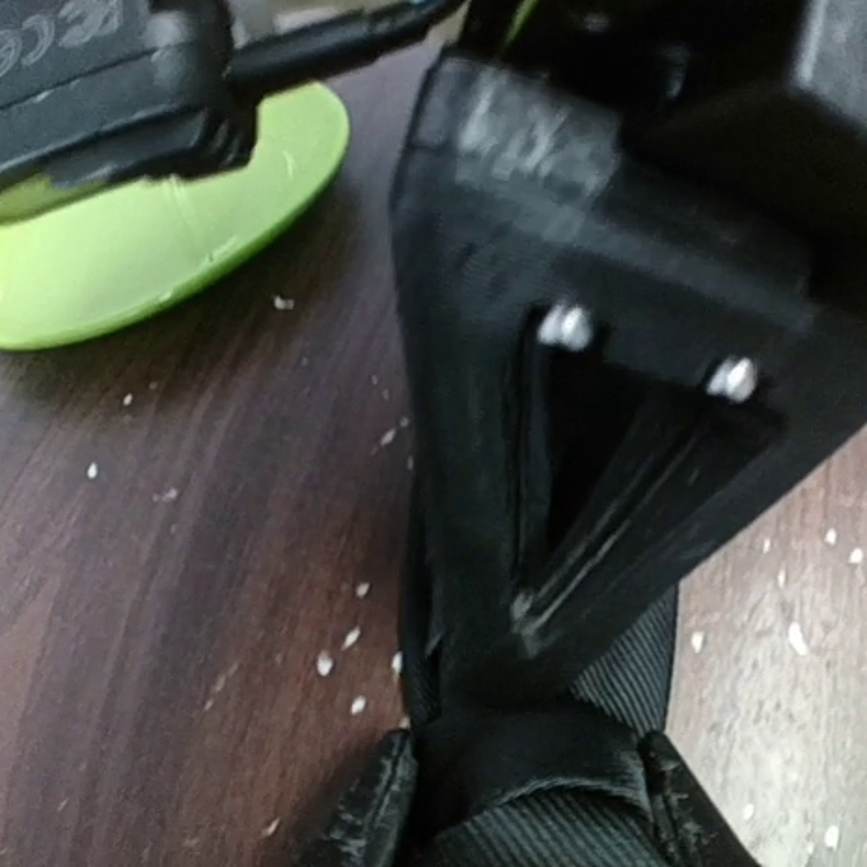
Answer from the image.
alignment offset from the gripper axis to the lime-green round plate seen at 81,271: 15 cm to the left; 7 cm up
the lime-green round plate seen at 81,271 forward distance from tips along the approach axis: 11 cm
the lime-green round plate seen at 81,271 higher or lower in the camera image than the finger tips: higher
